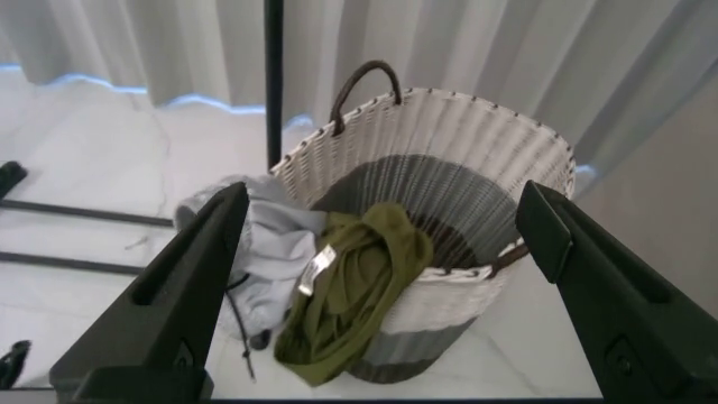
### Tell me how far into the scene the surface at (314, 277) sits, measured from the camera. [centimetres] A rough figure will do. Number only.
34

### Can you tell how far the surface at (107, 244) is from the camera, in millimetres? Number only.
850

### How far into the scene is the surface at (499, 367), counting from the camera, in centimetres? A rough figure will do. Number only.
79

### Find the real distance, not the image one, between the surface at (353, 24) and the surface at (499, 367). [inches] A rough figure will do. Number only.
38

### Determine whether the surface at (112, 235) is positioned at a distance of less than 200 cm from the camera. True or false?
True.

